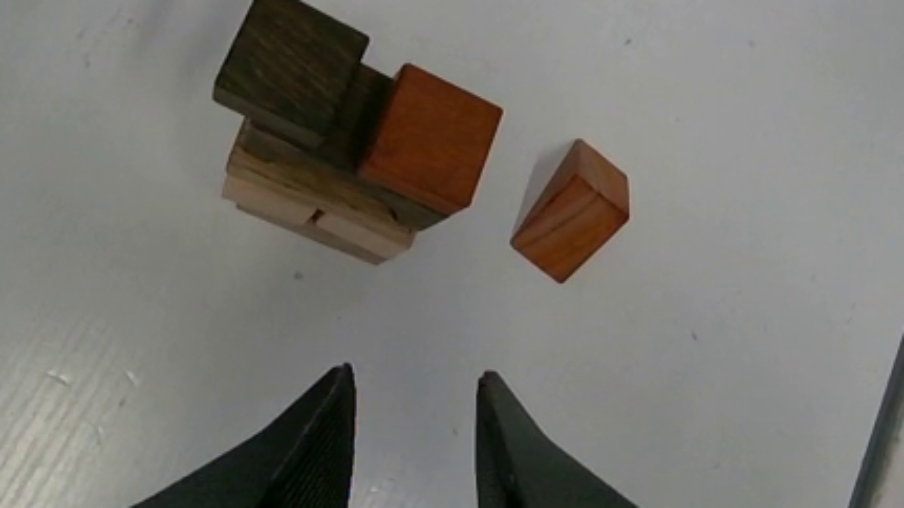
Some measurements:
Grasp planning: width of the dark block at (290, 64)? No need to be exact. About 29 millimetres.
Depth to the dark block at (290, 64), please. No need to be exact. About 203 millimetres.
